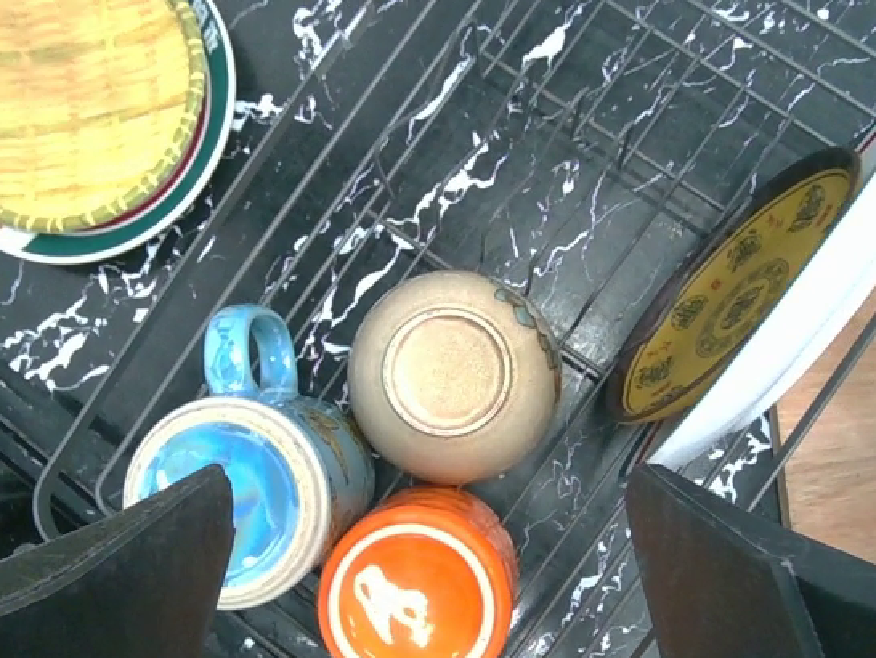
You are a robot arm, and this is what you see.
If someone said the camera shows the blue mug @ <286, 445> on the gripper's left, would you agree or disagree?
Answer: agree
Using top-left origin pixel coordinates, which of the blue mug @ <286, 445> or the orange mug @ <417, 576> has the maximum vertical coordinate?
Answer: the orange mug
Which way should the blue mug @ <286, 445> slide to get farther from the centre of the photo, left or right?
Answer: left
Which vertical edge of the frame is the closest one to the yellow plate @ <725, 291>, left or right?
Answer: right
